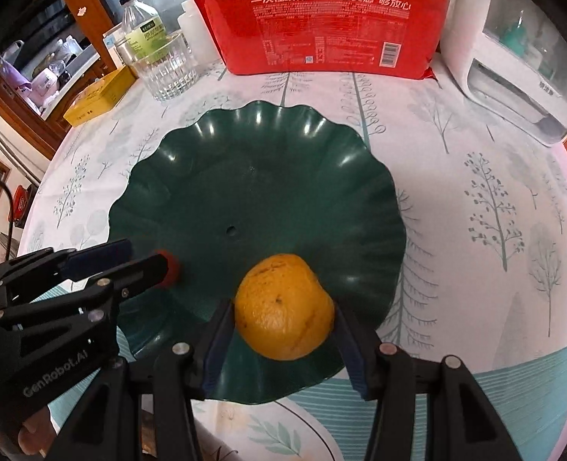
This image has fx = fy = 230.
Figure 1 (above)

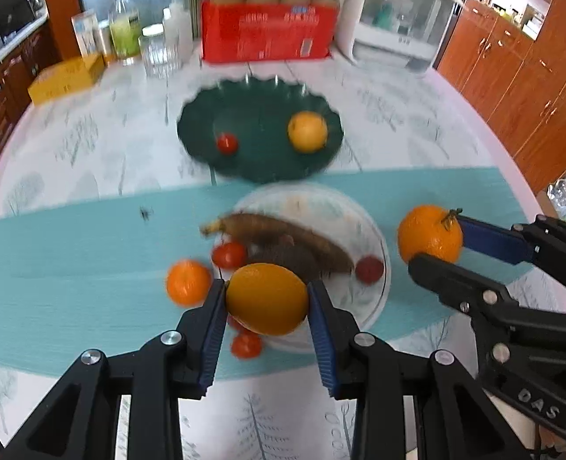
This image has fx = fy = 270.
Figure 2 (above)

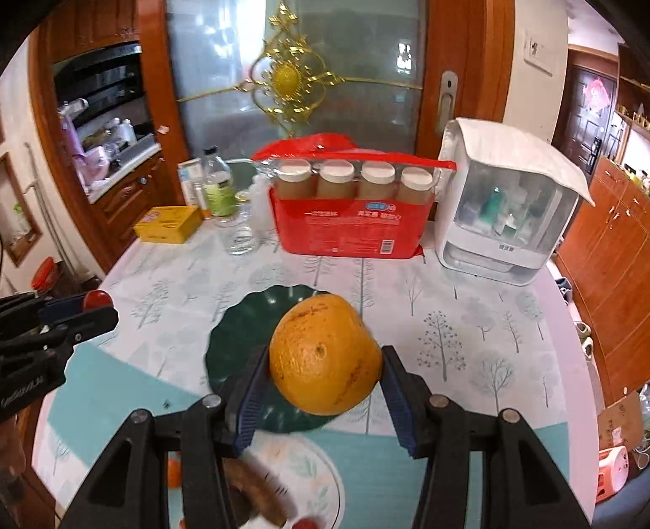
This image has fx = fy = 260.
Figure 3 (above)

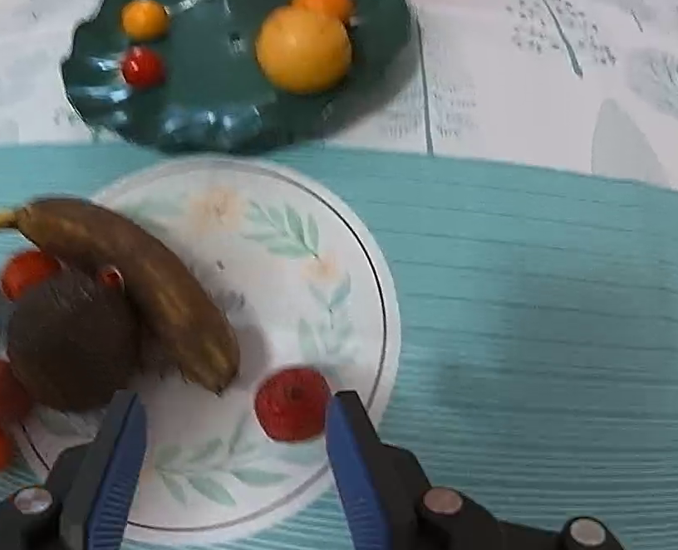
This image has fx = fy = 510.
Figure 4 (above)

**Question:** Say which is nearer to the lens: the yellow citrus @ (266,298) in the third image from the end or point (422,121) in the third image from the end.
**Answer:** The yellow citrus @ (266,298) in the third image from the end

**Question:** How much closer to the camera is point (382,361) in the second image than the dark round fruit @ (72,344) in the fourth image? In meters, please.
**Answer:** 0.107 m

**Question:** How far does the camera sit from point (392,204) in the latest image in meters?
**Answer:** ~0.263 m

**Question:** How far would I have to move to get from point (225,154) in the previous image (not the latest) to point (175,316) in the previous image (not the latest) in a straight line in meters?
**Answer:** ~0.441 m

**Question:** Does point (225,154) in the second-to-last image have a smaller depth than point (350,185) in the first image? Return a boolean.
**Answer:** False

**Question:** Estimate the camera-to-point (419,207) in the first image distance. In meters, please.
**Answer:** ~0.167 m

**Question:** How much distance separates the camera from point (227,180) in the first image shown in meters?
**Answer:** ~0.189 m

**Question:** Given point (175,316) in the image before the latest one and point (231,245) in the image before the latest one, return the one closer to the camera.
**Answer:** Point (175,316) in the image before the latest one

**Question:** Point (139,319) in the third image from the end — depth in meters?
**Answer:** ~0.240 m

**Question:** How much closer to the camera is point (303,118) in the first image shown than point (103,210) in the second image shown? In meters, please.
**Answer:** 0.108 m

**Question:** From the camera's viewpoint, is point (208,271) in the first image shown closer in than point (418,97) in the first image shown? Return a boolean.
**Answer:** True

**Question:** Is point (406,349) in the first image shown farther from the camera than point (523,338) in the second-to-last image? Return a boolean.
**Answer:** False

